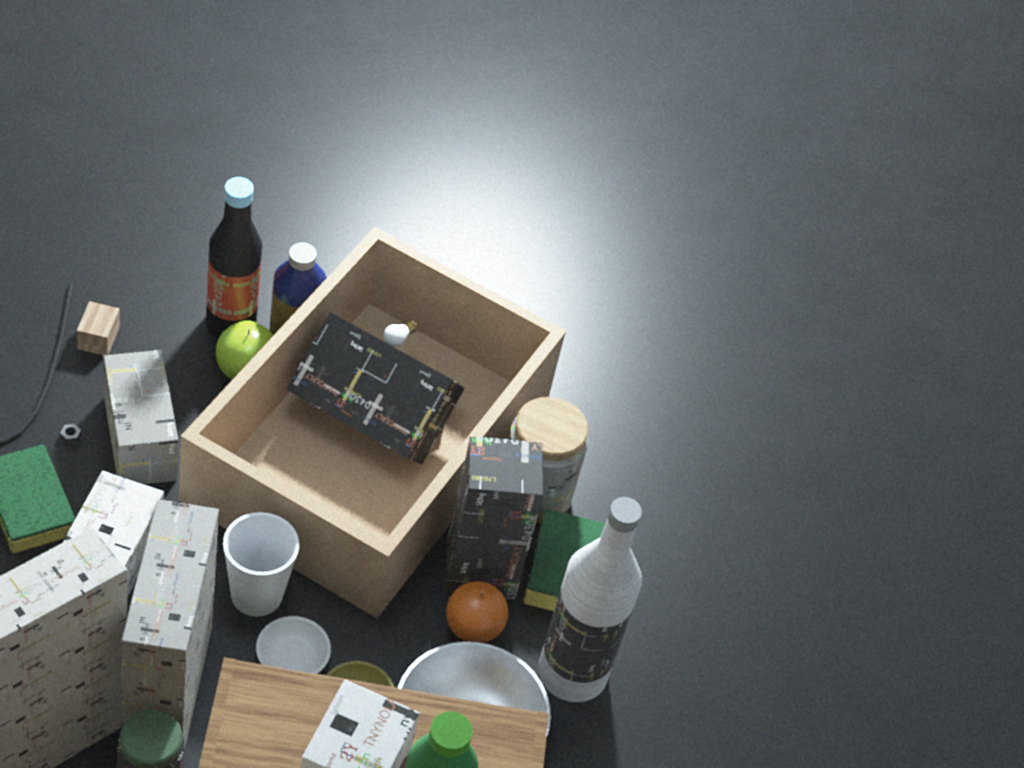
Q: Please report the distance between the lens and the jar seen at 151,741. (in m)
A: 1.92
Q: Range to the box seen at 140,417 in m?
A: 2.21
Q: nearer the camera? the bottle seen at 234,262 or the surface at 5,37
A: bottle seen at 234,262
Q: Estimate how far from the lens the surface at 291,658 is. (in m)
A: 2.13
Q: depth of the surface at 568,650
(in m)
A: 2.08
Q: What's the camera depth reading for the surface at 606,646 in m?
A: 2.07
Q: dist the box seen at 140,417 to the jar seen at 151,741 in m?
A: 0.42
